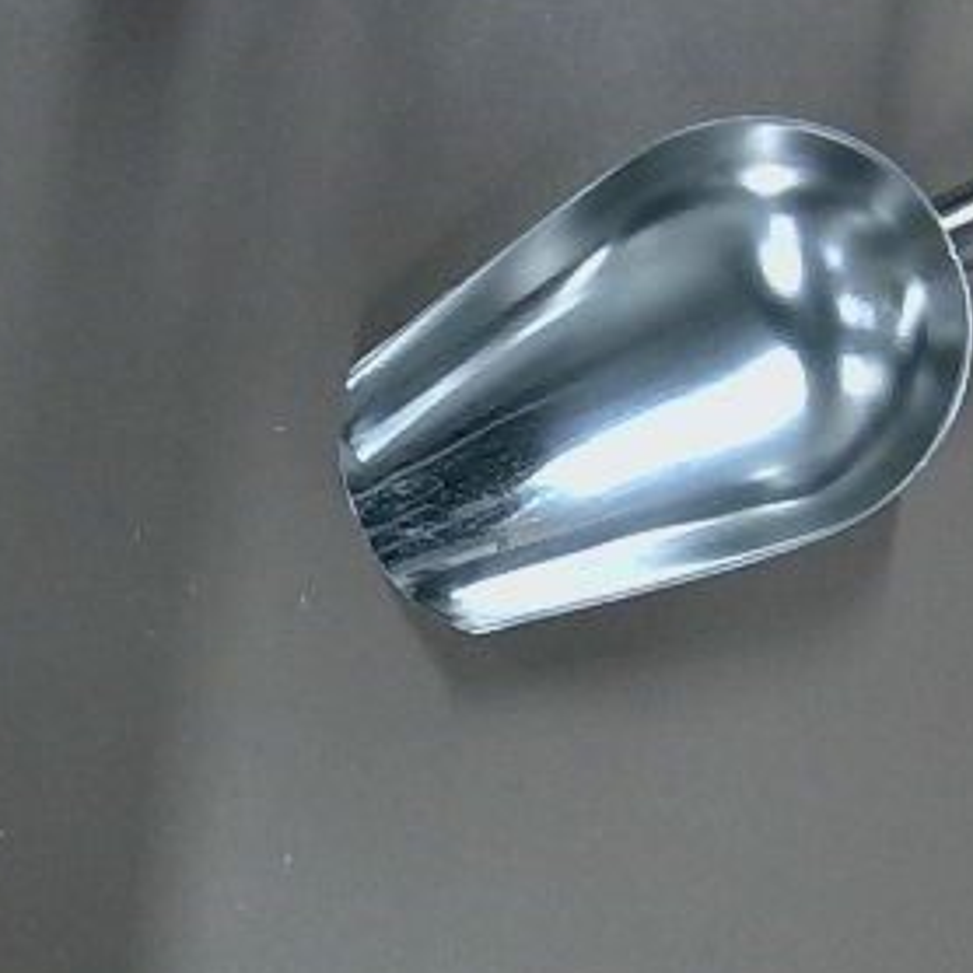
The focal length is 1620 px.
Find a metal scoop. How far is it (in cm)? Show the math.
Location: (666, 383)
Edges: (768, 118), (934, 450)
Apparent size = √((934 − 768)² + (450 − 118)²) = 371 px
True size ≈ 8.4 cm
Depth = focal length × true size / apparent size = 1620 × 8.4 / 371 = 36.7 cm
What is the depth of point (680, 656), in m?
0.400
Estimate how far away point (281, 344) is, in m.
0.402
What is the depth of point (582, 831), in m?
0.397
